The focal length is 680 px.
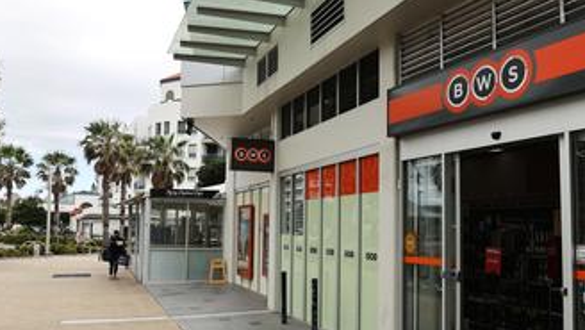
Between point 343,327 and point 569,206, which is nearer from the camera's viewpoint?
point 569,206

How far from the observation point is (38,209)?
75.3 meters

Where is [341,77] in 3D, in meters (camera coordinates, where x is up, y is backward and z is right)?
(1.42, -10.91, 0.80)

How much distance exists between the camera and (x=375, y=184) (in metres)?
9.45

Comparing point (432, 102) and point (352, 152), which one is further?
point (352, 152)

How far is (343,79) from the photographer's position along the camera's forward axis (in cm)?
1083

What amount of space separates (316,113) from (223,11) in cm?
243

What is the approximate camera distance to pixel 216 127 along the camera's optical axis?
19.2 metres

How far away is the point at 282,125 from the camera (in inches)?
562

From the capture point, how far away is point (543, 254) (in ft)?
29.4

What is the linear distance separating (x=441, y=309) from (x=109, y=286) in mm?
13498

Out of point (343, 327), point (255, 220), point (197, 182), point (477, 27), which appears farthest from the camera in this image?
point (197, 182)

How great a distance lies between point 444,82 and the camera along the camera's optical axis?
744 centimetres

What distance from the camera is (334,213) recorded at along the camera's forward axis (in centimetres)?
1090

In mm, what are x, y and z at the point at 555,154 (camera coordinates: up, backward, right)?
(155, -9300, 3602)

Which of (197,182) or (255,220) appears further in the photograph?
(197,182)

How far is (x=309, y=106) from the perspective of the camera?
12513 mm

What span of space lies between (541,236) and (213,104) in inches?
397

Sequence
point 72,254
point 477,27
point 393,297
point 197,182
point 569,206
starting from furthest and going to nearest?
1. point 197,182
2. point 72,254
3. point 393,297
4. point 477,27
5. point 569,206

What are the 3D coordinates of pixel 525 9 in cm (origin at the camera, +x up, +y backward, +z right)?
(150, -647, 225)

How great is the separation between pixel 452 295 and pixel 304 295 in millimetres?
4797

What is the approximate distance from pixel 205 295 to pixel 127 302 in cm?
193

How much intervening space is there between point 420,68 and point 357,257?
3.07 meters
